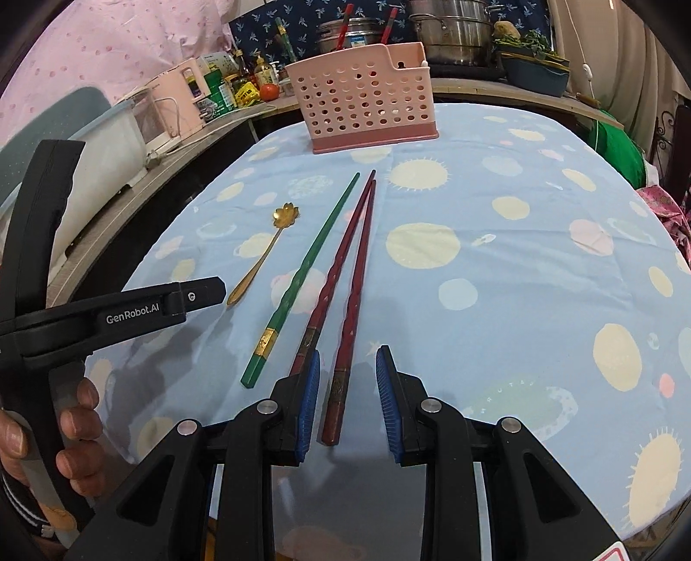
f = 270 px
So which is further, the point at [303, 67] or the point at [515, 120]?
The point at [515, 120].
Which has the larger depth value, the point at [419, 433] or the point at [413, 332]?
The point at [413, 332].
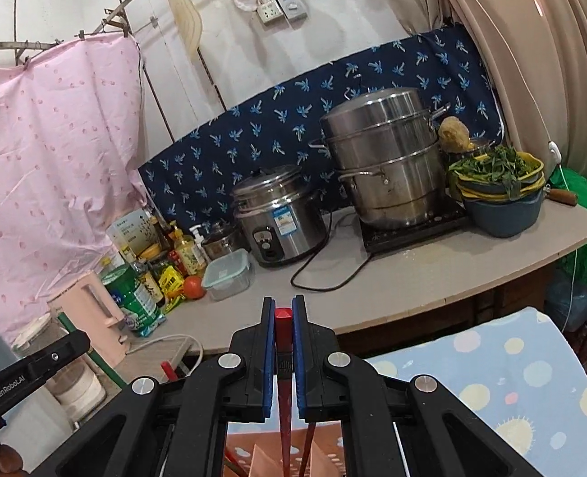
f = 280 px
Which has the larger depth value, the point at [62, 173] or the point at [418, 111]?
The point at [62, 173].
